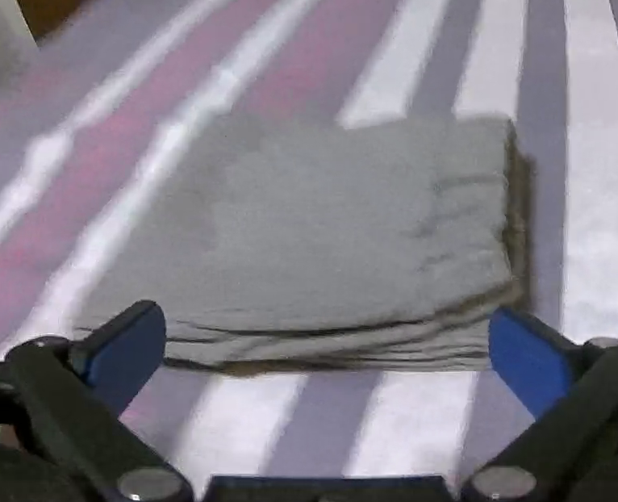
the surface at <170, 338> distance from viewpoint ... 0.381 meters
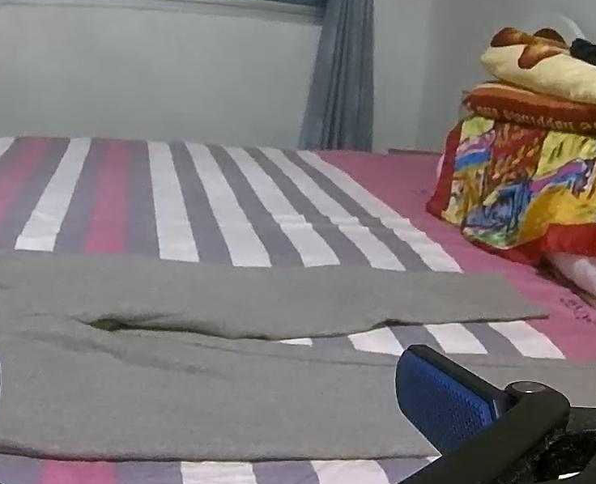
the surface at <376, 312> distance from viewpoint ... 0.768 meters
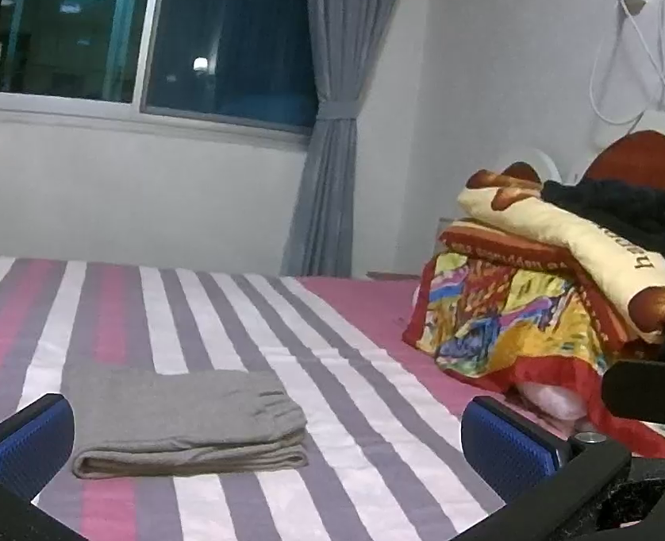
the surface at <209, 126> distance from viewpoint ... 2.330 meters
